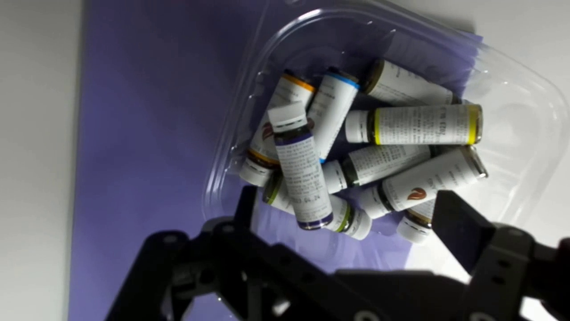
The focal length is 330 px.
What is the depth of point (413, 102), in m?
0.209
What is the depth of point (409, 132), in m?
0.198
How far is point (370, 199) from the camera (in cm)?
22.5
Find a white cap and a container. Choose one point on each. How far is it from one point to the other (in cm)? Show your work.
White cap: pixel (254, 174), depth ≈ 21.7 cm
Container: pixel (339, 34), depth ≈ 21.6 cm
Difference in the image plane ≈ 10.9 cm
Depth difference = 21.7 − 21.6 = 0.1 cm
Distance = √(difference in the image plane² + depth difference²) = √(10.9² + 0.1²) = 10.9 cm
